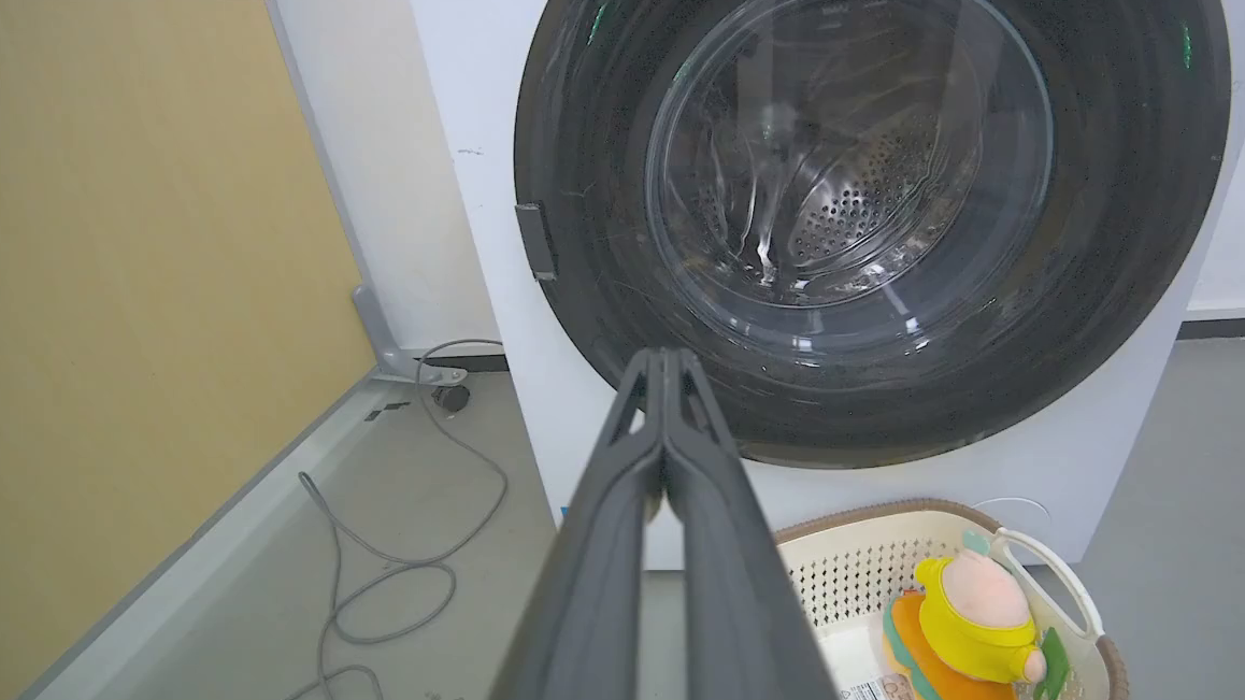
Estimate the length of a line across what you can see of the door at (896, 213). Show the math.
True size ≈ 48.6 cm
Endpoints: (517, 213), (1205, 213)
Size in pixels = 1205 − 517 = 688 px
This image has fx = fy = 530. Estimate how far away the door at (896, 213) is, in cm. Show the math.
Depth = focal length × true size ÷ size in pixels = 530 × 48.6 ÷ 688 = 37.4 cm
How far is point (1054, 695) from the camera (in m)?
0.41
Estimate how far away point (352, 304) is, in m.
1.04
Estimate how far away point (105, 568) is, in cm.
61.5
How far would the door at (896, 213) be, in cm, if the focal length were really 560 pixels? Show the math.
Depth = focal length × true size ÷ size in pixels = 560 × 48.6 ÷ 688 = 39.6 cm
